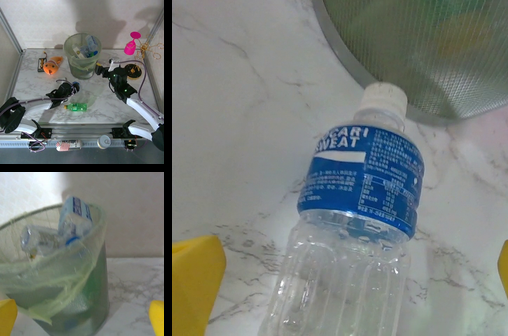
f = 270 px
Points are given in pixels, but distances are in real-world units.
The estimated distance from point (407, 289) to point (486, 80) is 147 millimetres.
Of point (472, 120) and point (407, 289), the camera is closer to point (407, 289).
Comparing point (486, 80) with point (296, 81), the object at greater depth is point (296, 81).
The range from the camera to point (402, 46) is 166 millimetres.
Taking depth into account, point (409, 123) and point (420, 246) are 100 millimetres apart.
